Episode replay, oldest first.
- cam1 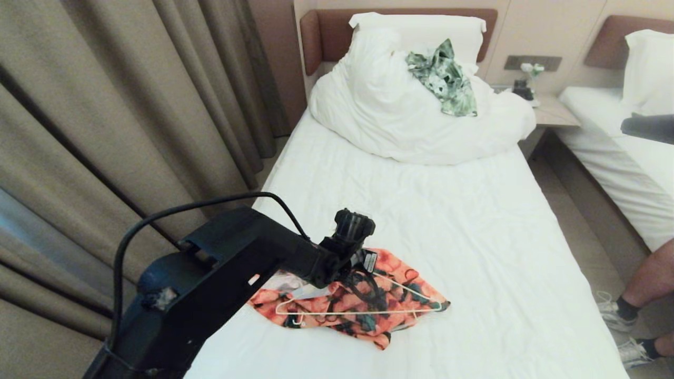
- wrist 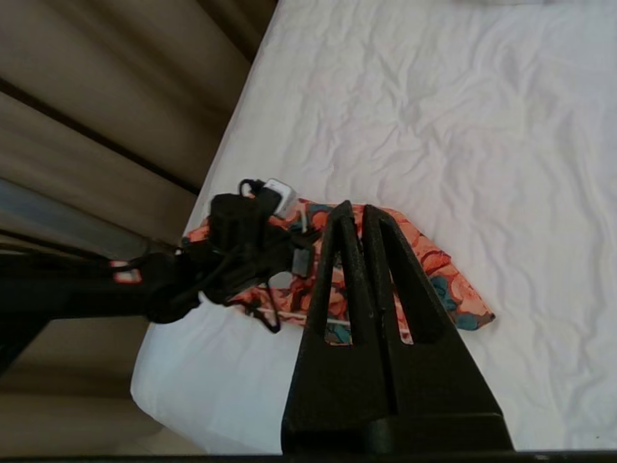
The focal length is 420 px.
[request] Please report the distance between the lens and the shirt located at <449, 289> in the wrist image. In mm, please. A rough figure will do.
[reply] 687 millimeters
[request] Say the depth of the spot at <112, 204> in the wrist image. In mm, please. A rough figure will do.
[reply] 1211 millimeters
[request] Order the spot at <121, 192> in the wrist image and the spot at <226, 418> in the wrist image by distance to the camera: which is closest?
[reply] the spot at <226, 418> in the wrist image
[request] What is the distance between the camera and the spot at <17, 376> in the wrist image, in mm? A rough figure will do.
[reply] 1246 millimeters
